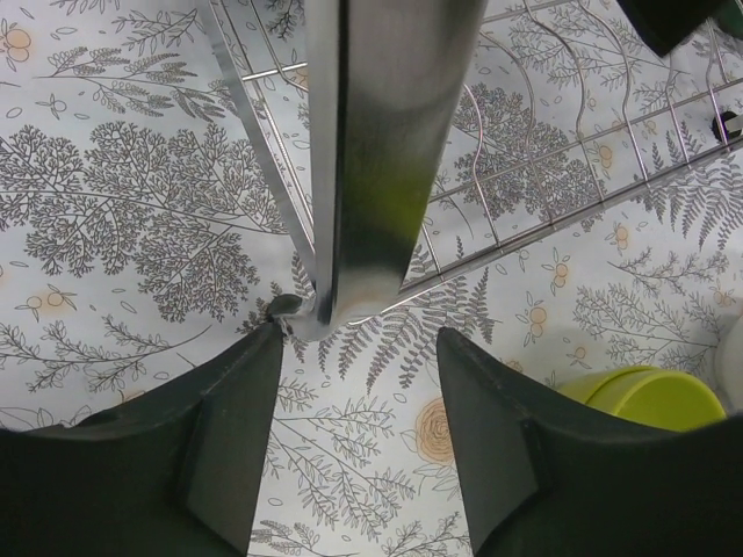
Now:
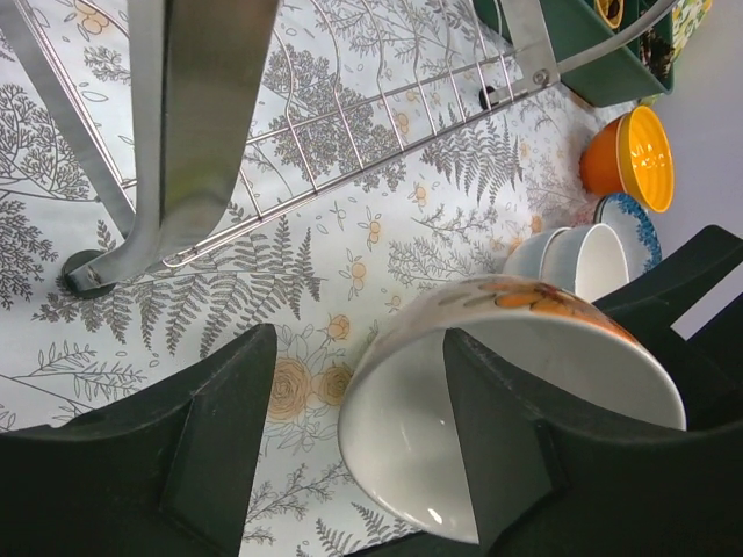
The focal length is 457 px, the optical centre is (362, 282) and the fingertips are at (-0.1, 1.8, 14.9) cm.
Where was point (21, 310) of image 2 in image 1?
[229, 323]
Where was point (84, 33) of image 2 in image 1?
[300, 92]
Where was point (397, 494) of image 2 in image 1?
out of view
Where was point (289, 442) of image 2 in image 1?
[445, 486]
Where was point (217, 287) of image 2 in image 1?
[389, 319]
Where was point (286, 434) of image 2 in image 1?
[442, 477]
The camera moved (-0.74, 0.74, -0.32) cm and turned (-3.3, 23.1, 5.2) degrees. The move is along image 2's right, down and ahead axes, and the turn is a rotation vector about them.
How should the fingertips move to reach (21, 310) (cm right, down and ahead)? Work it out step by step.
Match in image 1: (229, 323)
Lens distortion: small, but the point shifts too little to triangulate reliably
Depth by eye: about 20.2 cm
Right of the camera: about -15.3 cm
Down from the camera: about 1.2 cm
From the fingertips = (right, down, depth) - fingertips = (-15.3, 1.2, 20.2) - (-0.1, 1.8, 14.9) = (-15.2, -0.6, 5.3) cm
Between the fingers? no
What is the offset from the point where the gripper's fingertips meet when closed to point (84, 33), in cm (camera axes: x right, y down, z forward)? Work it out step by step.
Match in image 1: (300, 92)
Lens distortion: small, but the point shifts too little to triangulate reliably
Depth by eye: about 22.3 cm
Right of the camera: about -13.8 cm
Down from the camera: about -12.4 cm
From the fingertips = (right, down, depth) - fingertips = (-13.8, -12.4, 22.3) - (-0.1, 1.8, 14.9) = (-13.7, -14.2, 7.4) cm
Between the fingers? no
